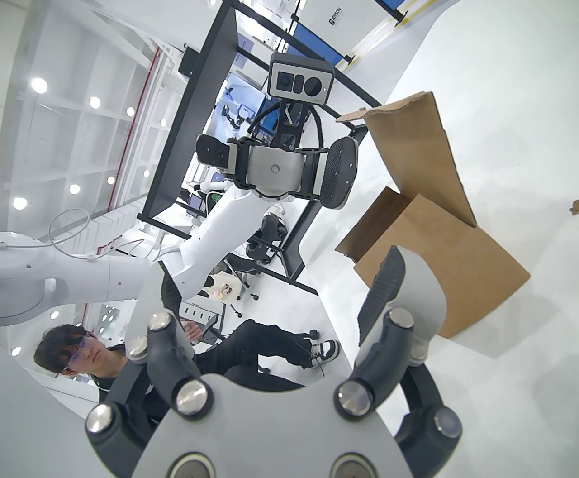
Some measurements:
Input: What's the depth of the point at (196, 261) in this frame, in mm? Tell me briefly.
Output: Somewhere near 447 mm.
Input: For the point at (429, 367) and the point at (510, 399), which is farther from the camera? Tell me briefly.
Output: Farther: the point at (429, 367)
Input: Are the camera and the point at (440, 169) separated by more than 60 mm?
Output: Yes
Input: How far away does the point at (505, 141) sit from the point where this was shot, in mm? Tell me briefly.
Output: Depth: 202 mm.
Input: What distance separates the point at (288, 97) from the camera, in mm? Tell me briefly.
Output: 237 mm from the camera.
